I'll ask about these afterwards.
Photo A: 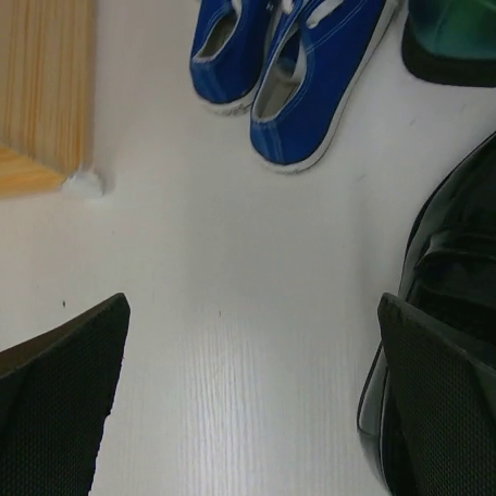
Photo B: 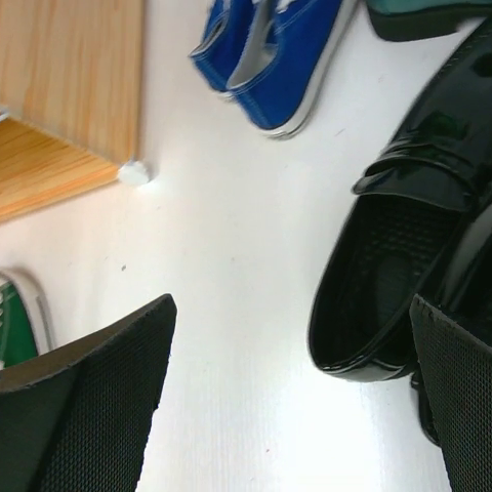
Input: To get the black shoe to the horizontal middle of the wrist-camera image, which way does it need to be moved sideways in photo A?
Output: left
